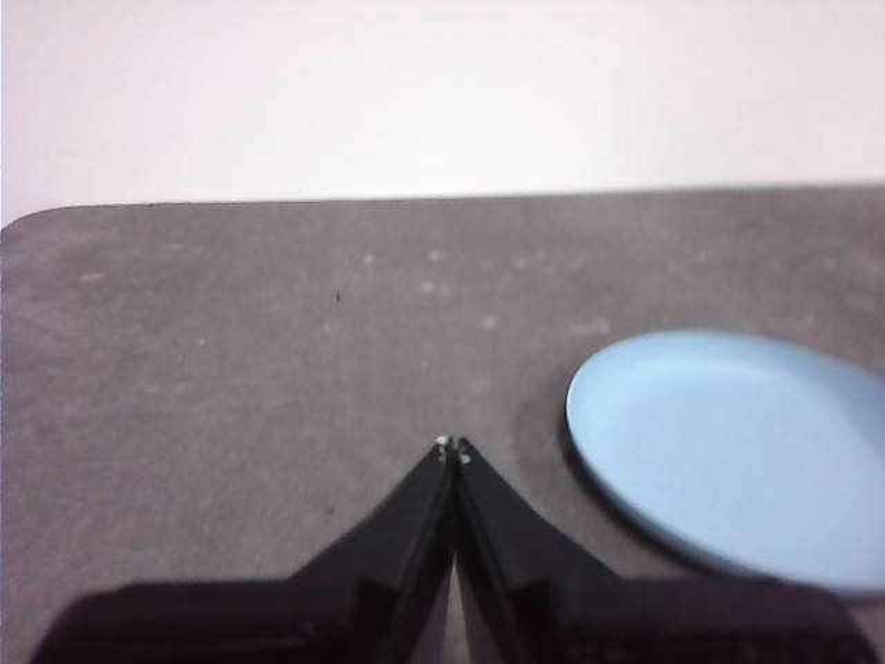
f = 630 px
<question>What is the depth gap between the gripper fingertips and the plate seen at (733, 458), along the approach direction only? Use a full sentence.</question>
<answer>Along the tool axis, the plate seen at (733, 458) sits beyond the tool tip by 182 mm.</answer>
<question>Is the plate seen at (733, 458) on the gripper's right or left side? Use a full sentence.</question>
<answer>The plate seen at (733, 458) is positioned to the gripper's right.</answer>
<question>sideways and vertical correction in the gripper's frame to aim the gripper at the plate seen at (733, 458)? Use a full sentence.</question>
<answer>To line the gripper up with the plate seen at (733, 458) in its own frame, it should move 152 mm to the right and 112 mm down.</answer>
